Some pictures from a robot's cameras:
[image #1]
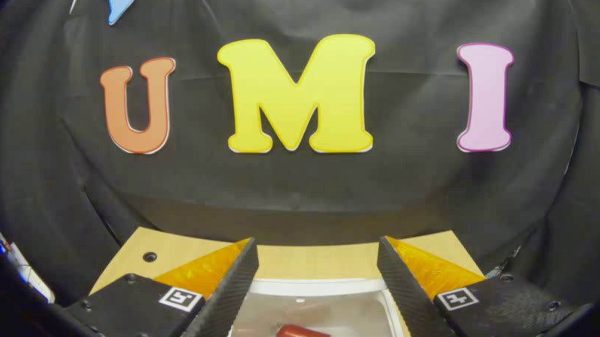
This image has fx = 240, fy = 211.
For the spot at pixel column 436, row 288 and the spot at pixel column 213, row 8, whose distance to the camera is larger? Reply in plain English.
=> It would be the spot at pixel column 213, row 8.
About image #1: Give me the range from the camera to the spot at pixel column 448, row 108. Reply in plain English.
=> Approximately 44.5 cm.
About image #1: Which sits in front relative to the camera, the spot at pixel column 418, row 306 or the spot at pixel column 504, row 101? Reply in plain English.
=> It's the spot at pixel column 418, row 306.
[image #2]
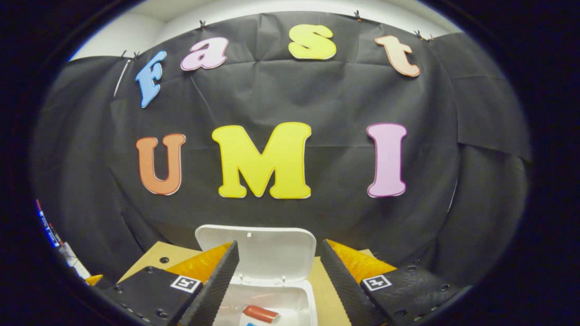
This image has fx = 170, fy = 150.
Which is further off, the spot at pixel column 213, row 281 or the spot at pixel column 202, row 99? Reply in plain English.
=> Farther: the spot at pixel column 202, row 99
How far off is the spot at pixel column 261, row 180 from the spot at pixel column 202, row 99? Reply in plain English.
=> Somewhere around 42.7 cm.
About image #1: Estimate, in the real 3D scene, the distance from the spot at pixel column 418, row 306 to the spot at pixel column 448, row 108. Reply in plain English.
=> 51.6 cm or so.
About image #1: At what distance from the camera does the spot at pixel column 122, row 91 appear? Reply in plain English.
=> Close to 51.4 cm.
